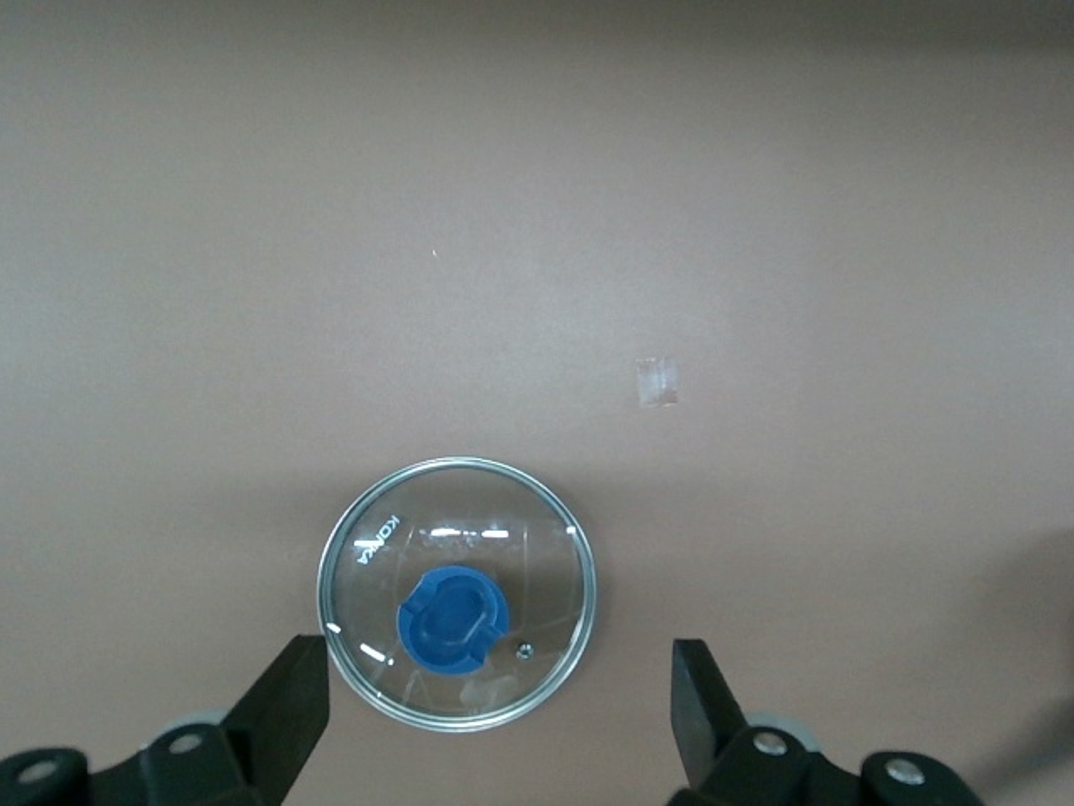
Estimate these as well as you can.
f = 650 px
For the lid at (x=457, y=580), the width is 17.1 cm.
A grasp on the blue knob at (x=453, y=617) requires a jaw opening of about 5.3 cm.
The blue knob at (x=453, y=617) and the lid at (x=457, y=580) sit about 2.1 cm from each other.
